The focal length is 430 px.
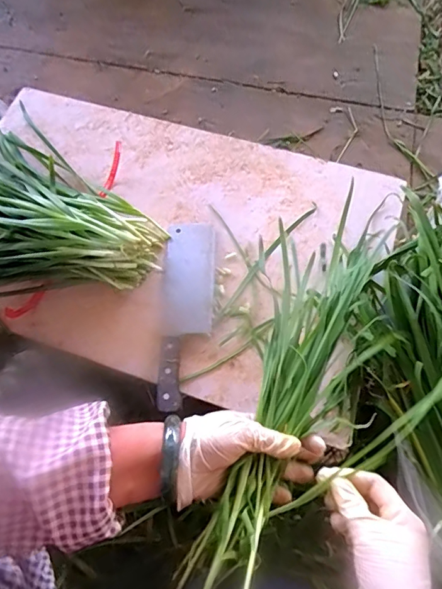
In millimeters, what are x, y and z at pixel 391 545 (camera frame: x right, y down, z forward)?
(136, 201, 341)

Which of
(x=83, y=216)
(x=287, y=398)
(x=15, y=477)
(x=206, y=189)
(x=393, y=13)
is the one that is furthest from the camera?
(x=393, y=13)

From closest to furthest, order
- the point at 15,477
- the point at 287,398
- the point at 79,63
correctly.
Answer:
1. the point at 15,477
2. the point at 287,398
3. the point at 79,63

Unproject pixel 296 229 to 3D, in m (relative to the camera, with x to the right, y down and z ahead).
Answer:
(0.107, -0.092, 0.608)

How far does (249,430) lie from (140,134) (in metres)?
0.500

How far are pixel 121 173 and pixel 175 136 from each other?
0.361 feet

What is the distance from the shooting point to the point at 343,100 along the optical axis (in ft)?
3.608

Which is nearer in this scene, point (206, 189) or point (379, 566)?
point (379, 566)

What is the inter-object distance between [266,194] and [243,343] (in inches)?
9.22

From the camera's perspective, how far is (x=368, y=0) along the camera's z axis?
1273mm

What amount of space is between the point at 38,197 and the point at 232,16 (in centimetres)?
99.3

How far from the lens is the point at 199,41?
3.797 ft

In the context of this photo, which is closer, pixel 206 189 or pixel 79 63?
pixel 206 189

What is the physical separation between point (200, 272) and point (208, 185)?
0.148 meters

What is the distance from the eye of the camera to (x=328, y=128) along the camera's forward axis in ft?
3.506

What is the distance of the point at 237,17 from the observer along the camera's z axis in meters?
1.229

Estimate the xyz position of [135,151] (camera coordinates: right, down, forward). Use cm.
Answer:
(-13.4, -22.3, 66.3)

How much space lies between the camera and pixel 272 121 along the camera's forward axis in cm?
107.0

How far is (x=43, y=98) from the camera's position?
2.269 ft

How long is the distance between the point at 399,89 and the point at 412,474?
1.017m

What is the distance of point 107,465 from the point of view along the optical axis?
330 mm

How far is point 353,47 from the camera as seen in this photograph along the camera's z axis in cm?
118.5

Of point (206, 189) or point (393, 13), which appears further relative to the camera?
point (393, 13)
